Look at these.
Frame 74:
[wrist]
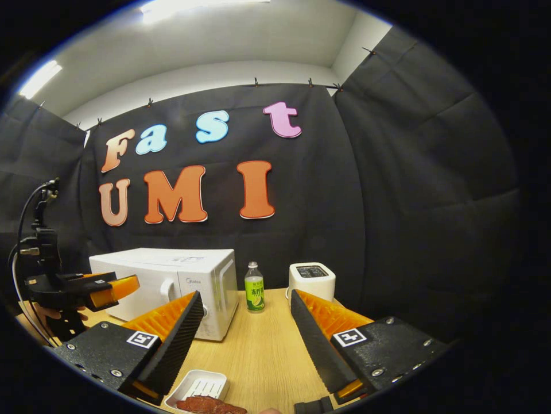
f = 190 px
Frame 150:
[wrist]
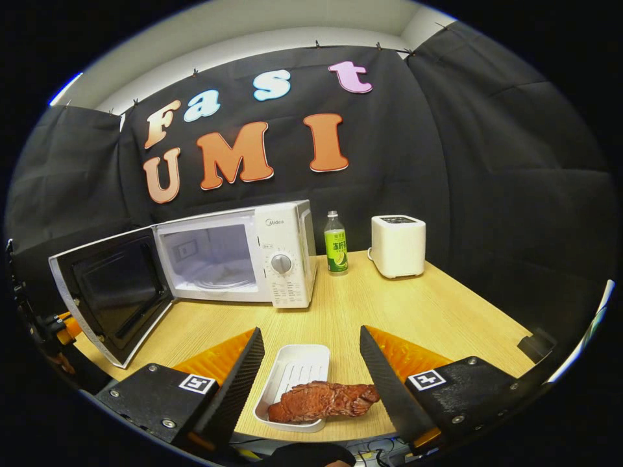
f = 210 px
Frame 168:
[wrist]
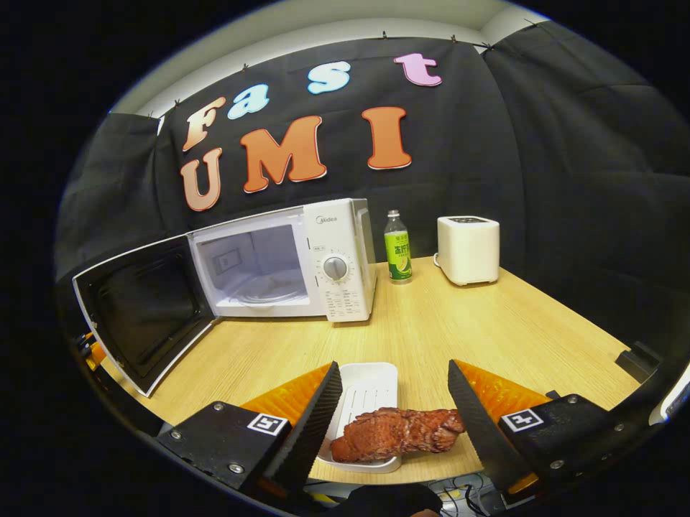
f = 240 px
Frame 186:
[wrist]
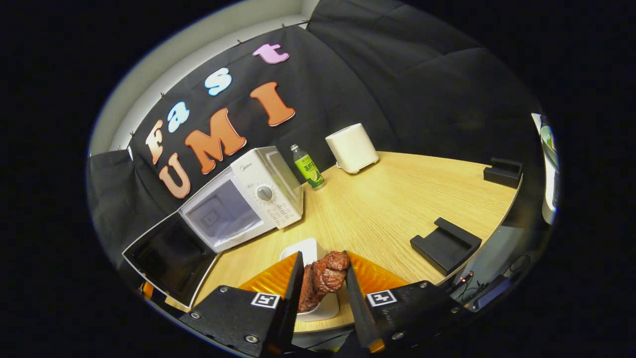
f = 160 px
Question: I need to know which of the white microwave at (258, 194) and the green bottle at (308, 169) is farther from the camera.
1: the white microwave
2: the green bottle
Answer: 2

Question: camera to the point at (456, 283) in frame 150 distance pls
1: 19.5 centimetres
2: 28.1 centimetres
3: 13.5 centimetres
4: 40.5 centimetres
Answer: 4

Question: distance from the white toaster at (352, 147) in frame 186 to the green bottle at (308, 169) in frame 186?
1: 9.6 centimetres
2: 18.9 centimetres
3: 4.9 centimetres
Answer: 2

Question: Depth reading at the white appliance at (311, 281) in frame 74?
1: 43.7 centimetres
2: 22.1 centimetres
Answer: 1

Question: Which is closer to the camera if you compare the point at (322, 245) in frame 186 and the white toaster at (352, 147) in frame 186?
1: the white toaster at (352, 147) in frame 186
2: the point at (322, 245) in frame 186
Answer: 2

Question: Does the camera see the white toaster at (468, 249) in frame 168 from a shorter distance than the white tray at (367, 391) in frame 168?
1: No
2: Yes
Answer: 1

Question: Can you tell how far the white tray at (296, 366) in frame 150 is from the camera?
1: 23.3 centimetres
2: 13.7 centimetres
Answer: 1

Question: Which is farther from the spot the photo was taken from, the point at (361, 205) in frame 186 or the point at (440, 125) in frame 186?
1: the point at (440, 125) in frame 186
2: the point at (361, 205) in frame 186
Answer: 1

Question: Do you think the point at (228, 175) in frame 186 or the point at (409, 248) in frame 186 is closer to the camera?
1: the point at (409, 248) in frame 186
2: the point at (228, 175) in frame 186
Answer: 1

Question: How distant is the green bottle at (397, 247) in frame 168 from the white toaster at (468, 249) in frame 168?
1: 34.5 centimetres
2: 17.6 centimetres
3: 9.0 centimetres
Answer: 2

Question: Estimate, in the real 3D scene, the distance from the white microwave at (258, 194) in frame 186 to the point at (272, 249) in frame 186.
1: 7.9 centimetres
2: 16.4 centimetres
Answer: 2

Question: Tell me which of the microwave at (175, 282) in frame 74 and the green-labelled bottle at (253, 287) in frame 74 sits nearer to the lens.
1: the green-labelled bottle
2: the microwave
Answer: 2

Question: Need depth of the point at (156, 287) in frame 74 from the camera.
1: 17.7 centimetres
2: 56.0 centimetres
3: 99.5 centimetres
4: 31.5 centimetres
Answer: 4

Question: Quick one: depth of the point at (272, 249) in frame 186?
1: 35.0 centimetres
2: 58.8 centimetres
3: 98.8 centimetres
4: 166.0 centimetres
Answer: 1

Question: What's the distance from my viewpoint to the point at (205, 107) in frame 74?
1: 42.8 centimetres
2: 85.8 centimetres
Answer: 2

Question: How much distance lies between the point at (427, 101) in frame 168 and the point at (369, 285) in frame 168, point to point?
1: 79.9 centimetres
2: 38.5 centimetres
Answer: 1

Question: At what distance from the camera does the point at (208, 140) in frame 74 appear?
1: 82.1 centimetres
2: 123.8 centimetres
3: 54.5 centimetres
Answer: 1

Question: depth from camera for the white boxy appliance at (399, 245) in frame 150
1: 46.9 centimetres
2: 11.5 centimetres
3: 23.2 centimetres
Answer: 1

